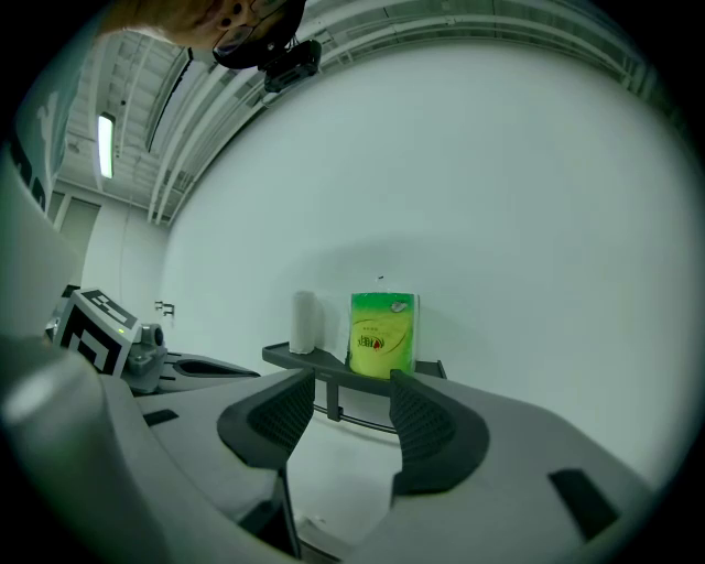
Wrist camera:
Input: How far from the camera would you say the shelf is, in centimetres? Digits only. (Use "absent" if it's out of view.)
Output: 23.0
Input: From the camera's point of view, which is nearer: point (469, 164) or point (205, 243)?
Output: point (469, 164)
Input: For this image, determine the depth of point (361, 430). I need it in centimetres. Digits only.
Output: 24.8
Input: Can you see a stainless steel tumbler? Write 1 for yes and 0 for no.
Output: 0
